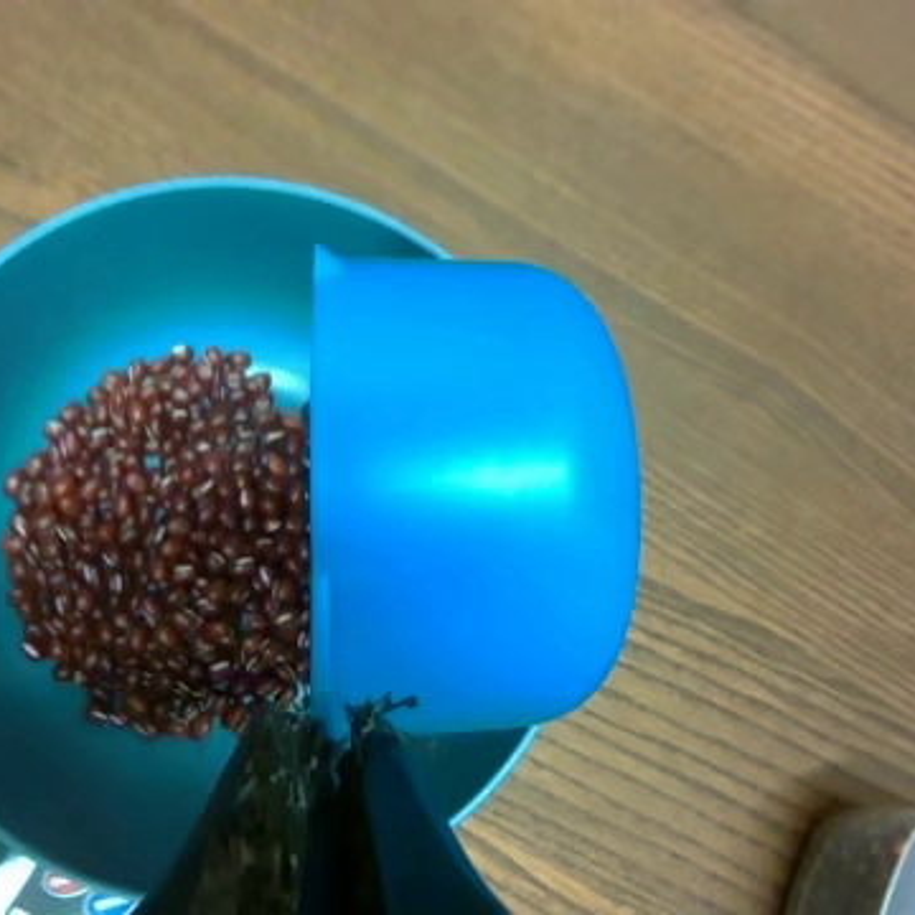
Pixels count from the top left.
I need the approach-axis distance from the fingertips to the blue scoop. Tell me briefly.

31 millimetres more.

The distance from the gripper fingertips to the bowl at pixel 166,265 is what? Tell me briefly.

Around 159 millimetres, I'd say.

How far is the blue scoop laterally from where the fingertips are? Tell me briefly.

Close to 17 millimetres to the right.

